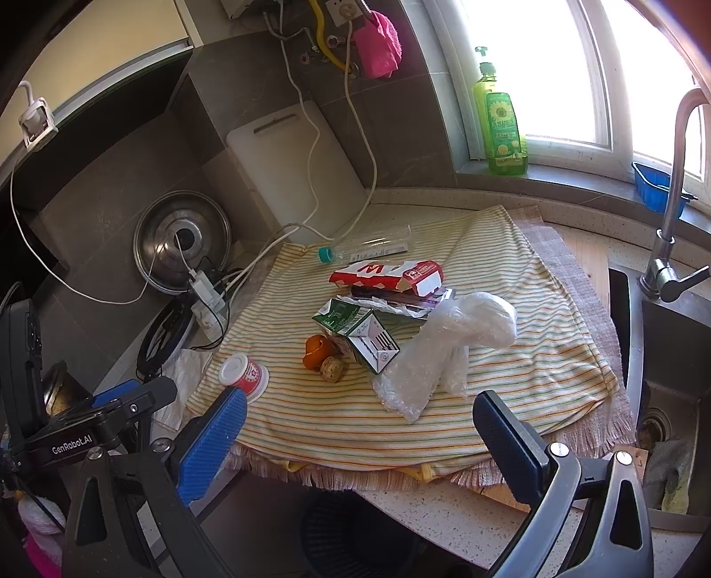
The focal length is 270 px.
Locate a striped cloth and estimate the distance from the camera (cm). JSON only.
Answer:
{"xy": [511, 356], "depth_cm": 26.7}

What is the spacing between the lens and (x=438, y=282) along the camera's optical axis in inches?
15.15

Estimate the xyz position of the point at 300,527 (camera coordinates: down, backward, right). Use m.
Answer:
(0.455, -0.425, -0.120)

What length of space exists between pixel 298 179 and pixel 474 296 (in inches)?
20.75

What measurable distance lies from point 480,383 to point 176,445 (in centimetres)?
27.2

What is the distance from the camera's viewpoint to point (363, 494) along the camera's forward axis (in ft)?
0.792

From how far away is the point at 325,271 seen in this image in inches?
21.55

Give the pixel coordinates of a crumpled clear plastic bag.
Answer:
(445, 351)

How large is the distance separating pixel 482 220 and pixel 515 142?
0.187 meters

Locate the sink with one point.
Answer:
[667,400]

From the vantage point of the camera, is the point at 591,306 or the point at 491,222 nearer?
the point at 591,306

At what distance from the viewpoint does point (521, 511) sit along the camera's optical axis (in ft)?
0.558

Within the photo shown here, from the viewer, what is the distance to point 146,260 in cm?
58.0

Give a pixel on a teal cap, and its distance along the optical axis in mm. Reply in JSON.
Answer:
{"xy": [326, 255], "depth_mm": 533}

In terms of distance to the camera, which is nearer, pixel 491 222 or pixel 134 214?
pixel 491 222

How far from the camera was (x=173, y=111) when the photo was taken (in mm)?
496

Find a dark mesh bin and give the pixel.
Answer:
(356, 534)

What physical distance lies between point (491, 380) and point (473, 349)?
0.046 metres

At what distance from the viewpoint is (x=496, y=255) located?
0.398 m

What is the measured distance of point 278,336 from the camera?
45.1 centimetres

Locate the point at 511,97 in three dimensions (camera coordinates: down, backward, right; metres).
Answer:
(-0.400, -0.341, 0.290)

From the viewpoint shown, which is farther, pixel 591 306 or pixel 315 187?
pixel 315 187
